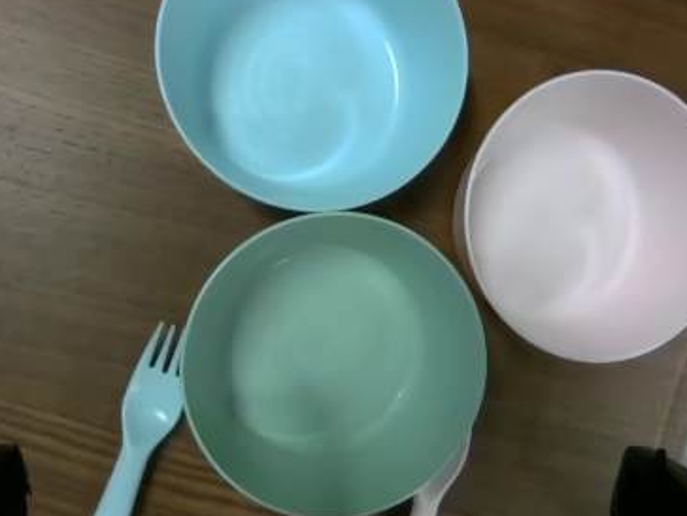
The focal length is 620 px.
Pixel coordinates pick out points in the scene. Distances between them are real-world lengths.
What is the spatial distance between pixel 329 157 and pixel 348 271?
5.2 cm

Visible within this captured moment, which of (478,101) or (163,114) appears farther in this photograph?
(478,101)

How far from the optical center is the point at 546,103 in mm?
265

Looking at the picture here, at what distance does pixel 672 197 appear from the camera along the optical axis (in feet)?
0.928

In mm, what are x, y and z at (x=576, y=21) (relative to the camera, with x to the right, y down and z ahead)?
(113, -114, 299)

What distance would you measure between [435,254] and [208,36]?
134mm

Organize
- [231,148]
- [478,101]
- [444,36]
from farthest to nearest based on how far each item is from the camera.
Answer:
[478,101] → [231,148] → [444,36]

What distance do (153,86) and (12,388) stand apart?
145 mm

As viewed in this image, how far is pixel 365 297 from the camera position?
0.925 feet

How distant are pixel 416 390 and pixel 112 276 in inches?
5.67

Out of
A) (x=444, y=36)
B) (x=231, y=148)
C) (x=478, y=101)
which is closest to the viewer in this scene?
(x=444, y=36)

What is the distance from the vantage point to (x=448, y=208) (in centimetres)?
29.0

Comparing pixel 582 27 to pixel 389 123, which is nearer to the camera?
pixel 389 123

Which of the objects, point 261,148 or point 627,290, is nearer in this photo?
point 261,148

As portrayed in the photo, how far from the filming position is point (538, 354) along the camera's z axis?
299mm

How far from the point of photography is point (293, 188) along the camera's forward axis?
27.0cm

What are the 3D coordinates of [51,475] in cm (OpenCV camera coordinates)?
(-12.7, 9.5, 26.2)

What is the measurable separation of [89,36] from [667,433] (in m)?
0.333

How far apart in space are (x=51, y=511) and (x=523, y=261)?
24.2 cm

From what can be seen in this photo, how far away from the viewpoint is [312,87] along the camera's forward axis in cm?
27.6

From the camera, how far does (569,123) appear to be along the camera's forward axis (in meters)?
0.290

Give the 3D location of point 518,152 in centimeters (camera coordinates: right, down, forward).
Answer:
(8.2, -5.0, 29.2)

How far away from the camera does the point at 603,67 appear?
302 mm
